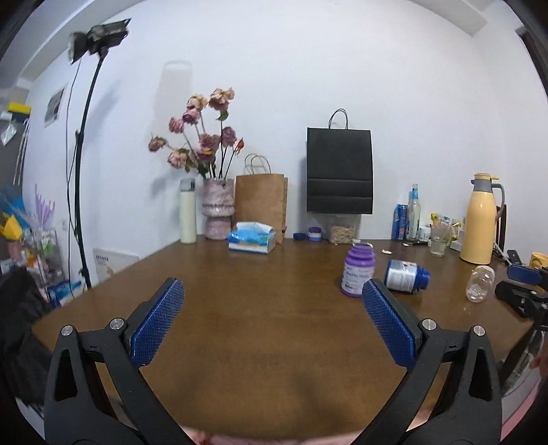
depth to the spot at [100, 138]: 87.3 centimetres.
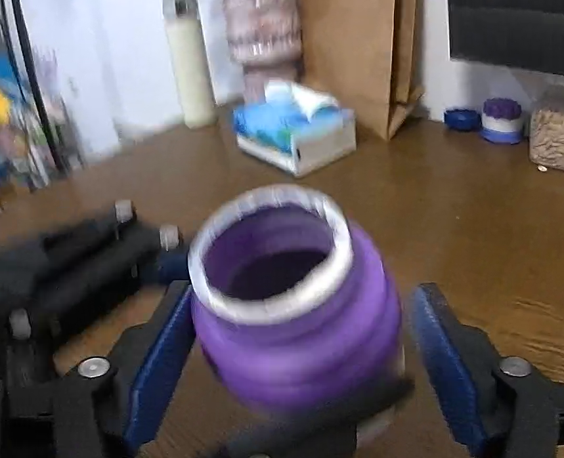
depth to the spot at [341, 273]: 9.4 centimetres.
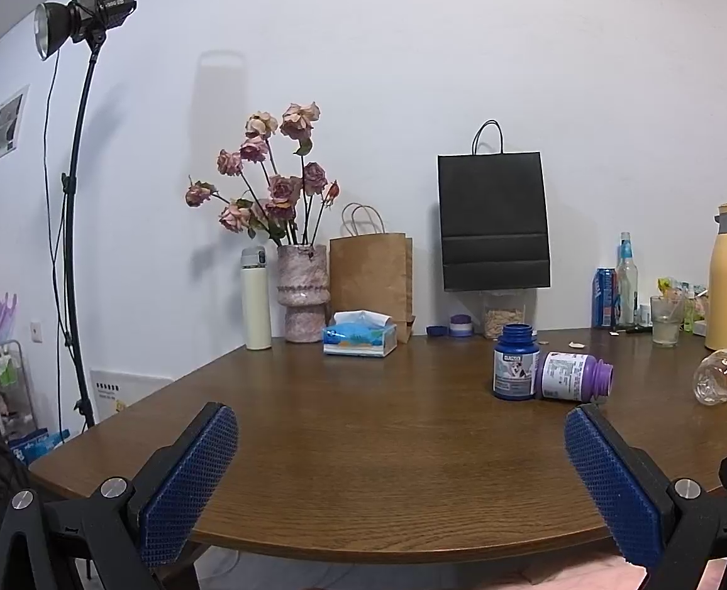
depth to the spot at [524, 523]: 23.1 centimetres.
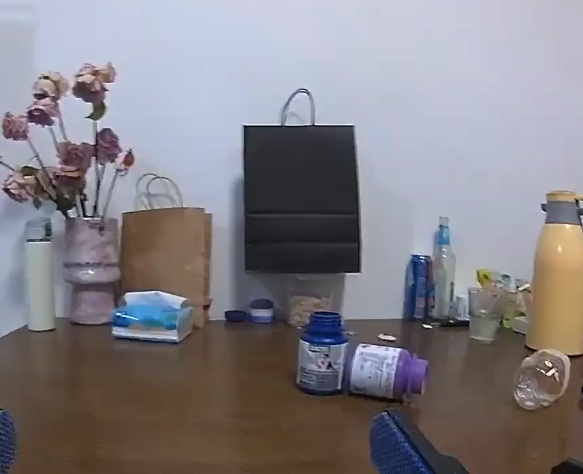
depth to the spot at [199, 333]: 82.9 centimetres.
